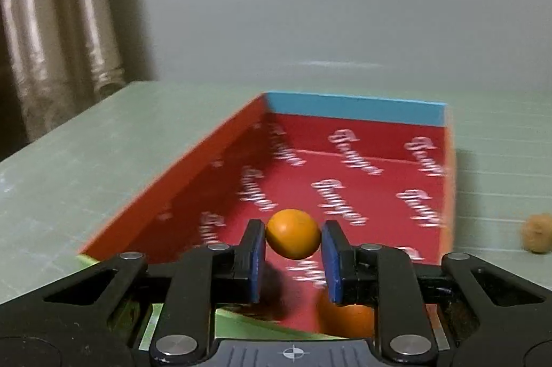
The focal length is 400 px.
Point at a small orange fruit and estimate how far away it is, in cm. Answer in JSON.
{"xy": [293, 234], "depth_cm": 13.2}
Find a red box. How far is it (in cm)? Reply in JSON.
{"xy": [348, 171], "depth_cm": 33.5}
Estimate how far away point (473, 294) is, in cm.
7.4
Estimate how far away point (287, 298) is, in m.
0.21
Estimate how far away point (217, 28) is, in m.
0.62
